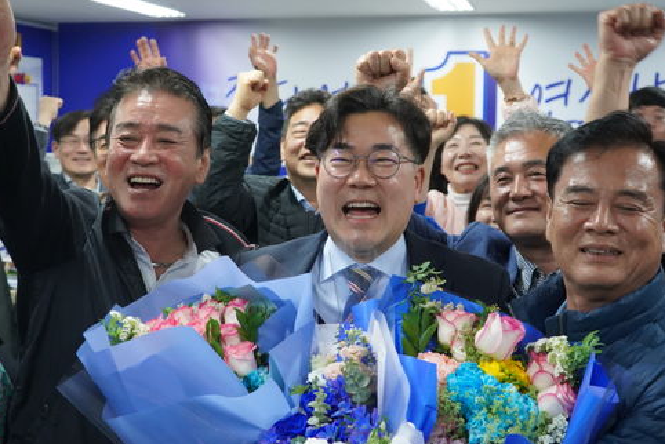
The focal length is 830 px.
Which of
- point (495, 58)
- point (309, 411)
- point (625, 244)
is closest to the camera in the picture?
point (309, 411)

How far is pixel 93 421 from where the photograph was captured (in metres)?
1.31

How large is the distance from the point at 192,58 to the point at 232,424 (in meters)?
8.86

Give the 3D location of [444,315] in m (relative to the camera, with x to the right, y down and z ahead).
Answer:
(0.18, 0.15, 1.33)

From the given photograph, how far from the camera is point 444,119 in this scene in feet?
10.1

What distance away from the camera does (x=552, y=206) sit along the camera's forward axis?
1.56 meters

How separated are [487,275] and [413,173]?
0.28 m

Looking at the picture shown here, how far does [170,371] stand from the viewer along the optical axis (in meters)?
1.26

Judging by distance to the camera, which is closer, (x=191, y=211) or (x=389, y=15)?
(x=191, y=211)

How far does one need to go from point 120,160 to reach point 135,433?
0.74m

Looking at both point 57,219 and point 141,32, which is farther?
point 141,32

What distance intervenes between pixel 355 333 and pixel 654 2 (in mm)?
7475

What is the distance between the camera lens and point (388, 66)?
2401 millimetres

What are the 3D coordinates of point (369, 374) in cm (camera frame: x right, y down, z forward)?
(5, 22, 123)

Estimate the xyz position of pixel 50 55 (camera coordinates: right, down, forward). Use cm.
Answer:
(-350, -206, 1019)

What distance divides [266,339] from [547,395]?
447mm

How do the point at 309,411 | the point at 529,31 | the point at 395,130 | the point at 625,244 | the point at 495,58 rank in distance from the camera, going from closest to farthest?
the point at 309,411 < the point at 625,244 < the point at 395,130 < the point at 495,58 < the point at 529,31

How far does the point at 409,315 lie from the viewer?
4.41 feet

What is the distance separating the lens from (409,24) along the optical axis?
903 centimetres

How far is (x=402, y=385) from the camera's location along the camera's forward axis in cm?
119

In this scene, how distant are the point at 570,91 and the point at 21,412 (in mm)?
7837

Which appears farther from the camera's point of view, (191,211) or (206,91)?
(206,91)

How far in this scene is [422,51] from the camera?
8.99 m
